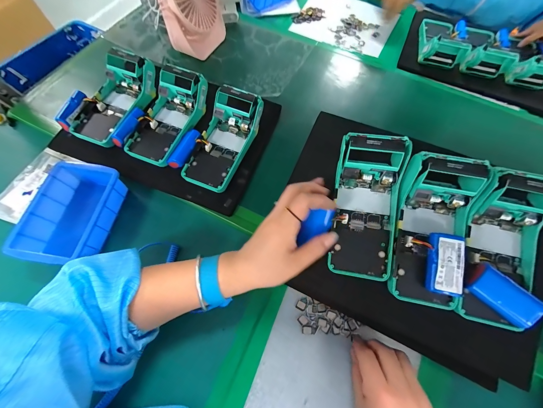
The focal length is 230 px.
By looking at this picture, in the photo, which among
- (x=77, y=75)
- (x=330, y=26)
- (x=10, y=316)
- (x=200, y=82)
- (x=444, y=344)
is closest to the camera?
(x=10, y=316)

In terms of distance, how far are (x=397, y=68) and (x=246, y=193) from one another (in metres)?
0.479

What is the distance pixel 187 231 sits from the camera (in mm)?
360

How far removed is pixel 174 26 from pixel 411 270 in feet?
1.856

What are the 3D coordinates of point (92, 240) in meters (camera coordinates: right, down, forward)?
(-0.243, 0.049, 0.319)

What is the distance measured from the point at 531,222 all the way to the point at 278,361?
1.113 feet

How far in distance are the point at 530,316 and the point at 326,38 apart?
63.5 centimetres

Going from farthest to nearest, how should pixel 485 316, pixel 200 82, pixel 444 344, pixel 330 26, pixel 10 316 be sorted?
pixel 330 26, pixel 200 82, pixel 444 344, pixel 485 316, pixel 10 316

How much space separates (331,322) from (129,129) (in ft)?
1.405

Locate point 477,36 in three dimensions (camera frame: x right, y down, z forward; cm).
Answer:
(49.6, -40.3, 56.5)

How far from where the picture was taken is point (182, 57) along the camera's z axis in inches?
19.90

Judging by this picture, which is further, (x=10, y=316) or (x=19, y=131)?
(x=19, y=131)

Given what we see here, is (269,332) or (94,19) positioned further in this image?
(94,19)

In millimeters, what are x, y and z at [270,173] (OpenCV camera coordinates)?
(-3, -55, 427)

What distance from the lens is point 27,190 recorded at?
0.365m

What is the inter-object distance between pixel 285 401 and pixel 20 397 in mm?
254

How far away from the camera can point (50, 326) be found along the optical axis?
0.639 ft

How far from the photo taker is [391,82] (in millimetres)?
555

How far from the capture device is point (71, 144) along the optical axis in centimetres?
40.8

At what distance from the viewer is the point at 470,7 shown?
0.596 metres

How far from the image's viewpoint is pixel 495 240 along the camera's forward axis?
0.935 feet

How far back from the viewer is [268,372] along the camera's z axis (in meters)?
0.301
